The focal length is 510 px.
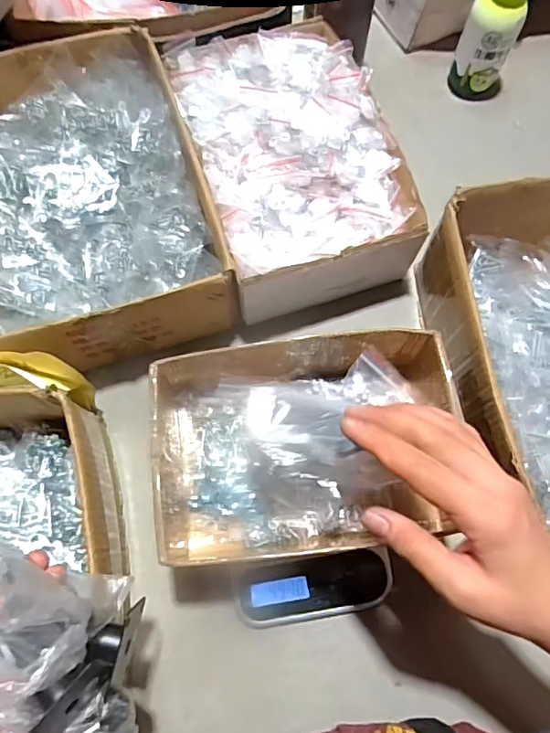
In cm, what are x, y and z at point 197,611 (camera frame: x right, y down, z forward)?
(-7.2, 22.9, 47.9)

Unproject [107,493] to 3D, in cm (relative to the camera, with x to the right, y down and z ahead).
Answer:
(-14.8, 11.3, 45.4)

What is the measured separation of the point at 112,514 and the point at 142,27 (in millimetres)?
495

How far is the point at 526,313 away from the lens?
0.506 metres

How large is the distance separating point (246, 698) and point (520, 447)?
32.1cm

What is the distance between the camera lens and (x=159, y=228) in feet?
1.693

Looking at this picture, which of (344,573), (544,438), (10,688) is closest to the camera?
(10,688)

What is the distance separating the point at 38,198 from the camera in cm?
52.8

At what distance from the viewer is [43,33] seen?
555 millimetres

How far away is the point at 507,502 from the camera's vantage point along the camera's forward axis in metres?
0.273

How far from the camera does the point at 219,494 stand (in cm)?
46.5

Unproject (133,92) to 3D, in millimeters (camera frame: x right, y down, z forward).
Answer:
(-148, -288, 540)

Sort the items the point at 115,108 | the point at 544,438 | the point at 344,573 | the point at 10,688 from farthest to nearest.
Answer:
the point at 115,108 → the point at 344,573 → the point at 544,438 → the point at 10,688

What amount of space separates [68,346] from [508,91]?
633 mm

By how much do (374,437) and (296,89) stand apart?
1.279 ft

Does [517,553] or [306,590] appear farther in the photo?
[306,590]

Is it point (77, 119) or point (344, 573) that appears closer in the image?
point (344, 573)

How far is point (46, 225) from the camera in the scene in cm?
53.6

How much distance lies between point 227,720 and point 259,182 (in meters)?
0.505

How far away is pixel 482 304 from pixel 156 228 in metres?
0.340

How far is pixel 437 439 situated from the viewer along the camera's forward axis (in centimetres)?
30.1

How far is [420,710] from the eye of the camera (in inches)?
17.63
